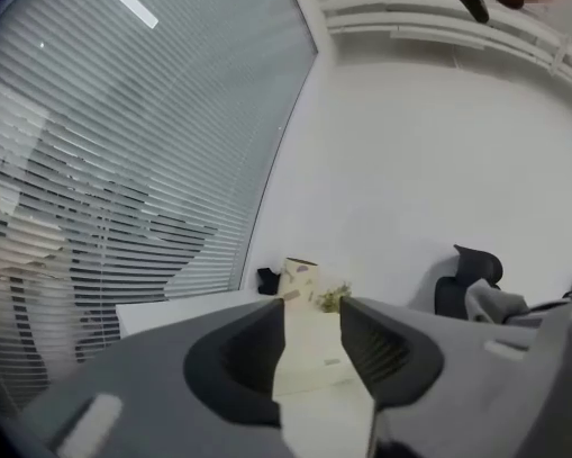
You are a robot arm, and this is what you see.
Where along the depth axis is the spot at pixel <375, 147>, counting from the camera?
I'd say 825 mm.
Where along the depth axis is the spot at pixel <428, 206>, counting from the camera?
I'd say 657 mm.
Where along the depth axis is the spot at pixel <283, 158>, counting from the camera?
I'd say 861 mm.
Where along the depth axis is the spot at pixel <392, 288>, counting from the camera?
I'd say 700 mm.
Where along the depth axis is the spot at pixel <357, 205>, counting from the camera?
I'd say 841 mm.
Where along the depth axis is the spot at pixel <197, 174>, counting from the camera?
I'd say 535 mm.
